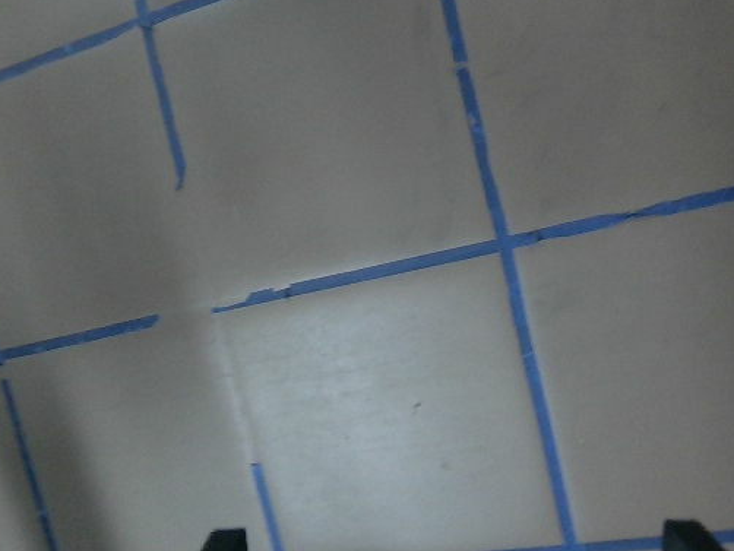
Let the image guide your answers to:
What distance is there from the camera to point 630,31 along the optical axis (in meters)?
0.454

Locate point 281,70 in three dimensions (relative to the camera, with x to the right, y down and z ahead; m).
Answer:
(-0.066, -0.158, 0.534)

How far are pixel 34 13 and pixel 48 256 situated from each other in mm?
207

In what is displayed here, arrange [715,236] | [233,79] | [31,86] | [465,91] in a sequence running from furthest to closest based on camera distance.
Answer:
[31,86], [233,79], [465,91], [715,236]

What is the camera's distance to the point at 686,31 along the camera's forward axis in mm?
443

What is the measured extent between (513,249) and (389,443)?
18.5 centimetres

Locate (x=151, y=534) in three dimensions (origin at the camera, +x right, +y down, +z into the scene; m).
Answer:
(-0.197, 0.237, 0.626)

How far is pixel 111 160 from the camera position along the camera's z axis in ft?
1.937

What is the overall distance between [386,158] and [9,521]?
1.703ft

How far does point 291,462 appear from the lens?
1.876 ft

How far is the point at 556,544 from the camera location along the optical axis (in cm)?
50.9

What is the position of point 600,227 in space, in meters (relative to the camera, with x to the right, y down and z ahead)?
(0.164, -0.034, 0.474)

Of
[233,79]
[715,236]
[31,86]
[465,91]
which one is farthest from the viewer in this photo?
[31,86]

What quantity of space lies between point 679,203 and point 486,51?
0.562 feet

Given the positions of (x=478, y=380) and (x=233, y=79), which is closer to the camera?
(x=478, y=380)

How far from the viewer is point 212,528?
1.982 ft

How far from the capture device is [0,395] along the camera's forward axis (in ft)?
2.167

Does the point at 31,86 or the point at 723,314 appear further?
the point at 31,86

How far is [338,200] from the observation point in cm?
53.2

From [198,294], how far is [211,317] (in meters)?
0.023

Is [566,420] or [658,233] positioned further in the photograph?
[566,420]

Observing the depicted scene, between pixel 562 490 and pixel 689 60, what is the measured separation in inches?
12.50

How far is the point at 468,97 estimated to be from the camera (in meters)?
0.492
